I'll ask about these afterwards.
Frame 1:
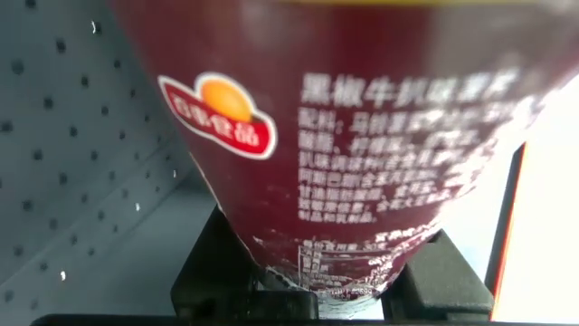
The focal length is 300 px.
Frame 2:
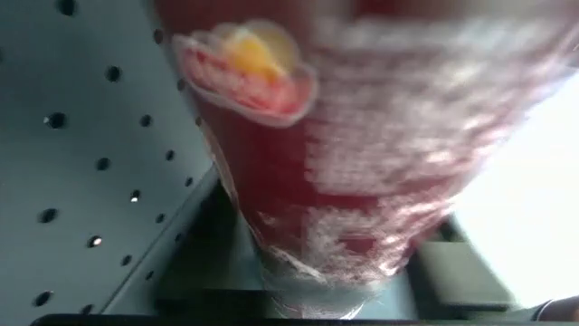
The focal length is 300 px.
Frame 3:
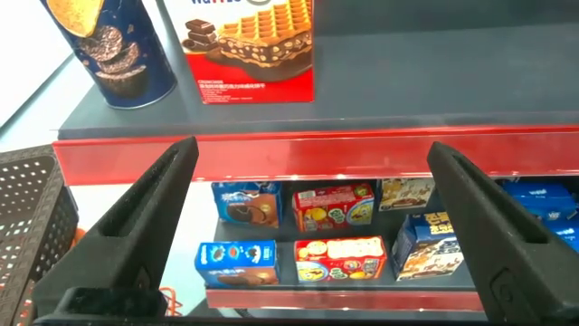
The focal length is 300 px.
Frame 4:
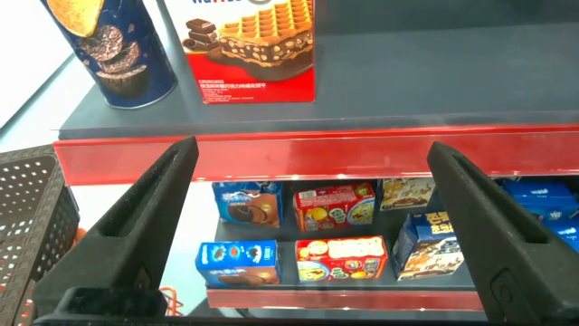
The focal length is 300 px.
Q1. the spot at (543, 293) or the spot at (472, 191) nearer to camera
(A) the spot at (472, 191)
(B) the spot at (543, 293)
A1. B

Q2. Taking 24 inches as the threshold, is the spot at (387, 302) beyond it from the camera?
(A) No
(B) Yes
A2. A

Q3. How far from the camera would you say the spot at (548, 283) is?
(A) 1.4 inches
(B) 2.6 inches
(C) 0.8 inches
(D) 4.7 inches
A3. B

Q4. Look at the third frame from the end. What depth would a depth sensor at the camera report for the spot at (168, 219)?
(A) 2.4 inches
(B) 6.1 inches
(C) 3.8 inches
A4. B

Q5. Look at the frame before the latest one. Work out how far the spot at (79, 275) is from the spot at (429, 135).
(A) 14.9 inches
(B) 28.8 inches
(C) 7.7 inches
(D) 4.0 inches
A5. C

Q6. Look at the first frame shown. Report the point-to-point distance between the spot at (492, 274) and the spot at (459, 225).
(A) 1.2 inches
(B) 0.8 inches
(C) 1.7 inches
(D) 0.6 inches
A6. C

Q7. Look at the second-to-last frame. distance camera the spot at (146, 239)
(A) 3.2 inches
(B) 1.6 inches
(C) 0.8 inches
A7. A

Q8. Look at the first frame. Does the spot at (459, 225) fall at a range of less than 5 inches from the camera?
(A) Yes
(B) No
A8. B

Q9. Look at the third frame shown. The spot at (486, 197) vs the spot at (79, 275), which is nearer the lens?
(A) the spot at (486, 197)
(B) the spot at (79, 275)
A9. B

